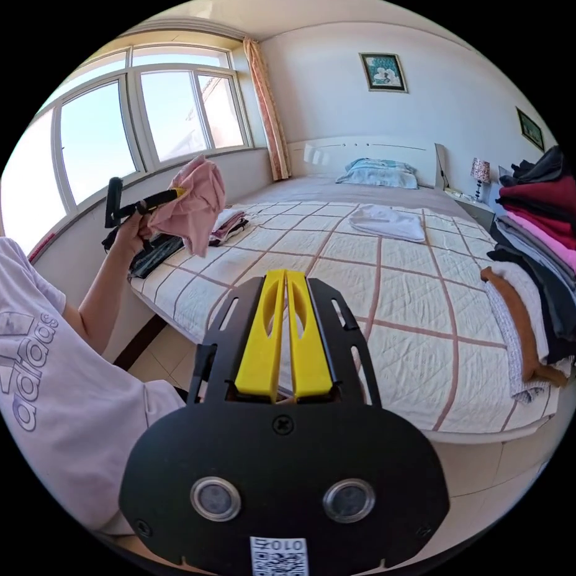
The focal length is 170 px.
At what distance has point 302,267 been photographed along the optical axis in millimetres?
546

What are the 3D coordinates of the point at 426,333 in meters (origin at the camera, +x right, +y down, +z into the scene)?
(0.299, 0.094, 0.295)

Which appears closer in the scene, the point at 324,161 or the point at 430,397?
the point at 430,397

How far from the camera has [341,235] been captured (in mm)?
684

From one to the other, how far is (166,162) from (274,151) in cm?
142.6

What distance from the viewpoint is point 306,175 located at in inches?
90.65

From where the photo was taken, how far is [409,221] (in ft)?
2.15

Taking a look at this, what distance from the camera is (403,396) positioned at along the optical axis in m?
0.24

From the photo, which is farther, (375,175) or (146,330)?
(375,175)

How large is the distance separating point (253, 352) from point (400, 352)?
0.34 metres

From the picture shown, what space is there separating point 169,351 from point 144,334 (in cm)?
36.5

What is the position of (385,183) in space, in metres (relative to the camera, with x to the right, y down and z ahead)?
(1.029, -1.122, 1.499)

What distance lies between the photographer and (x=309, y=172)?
2257 mm

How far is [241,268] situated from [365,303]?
43.0cm

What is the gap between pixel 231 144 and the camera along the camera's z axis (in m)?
1.84

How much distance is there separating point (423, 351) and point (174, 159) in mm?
2214

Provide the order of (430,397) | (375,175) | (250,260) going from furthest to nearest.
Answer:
(375,175)
(250,260)
(430,397)

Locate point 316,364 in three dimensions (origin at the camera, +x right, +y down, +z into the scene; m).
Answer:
(0.012, 0.031, 0.067)

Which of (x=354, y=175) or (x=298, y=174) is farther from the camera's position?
(x=298, y=174)

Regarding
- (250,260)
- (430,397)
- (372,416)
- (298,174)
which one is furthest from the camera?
(298,174)

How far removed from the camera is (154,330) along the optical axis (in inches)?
52.98

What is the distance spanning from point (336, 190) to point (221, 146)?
1619mm

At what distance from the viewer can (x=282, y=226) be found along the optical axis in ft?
2.85
